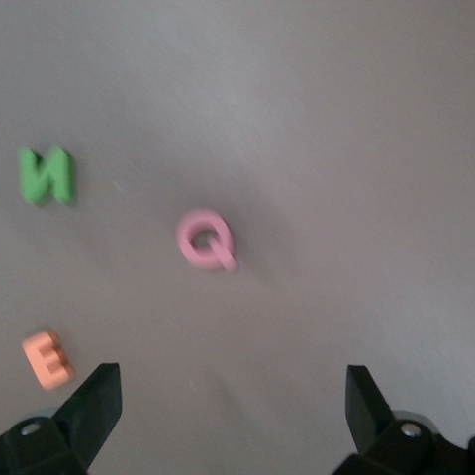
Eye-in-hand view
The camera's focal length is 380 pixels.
Input: Gripper needs to go left or right to reach the small green letter at <47, 175>? Reply in plain English.
Output: I'm going with left.
Input: Please report the up or down distance, in the wrist camera image, between the gripper's pointing line and the small green letter at <47, 175>. Reply in plain English.
Output: I'd say 3.8 inches up.
Input: would 6 inches of forward travel leave the gripper short of the small green letter at <47, 175>
Output: nope
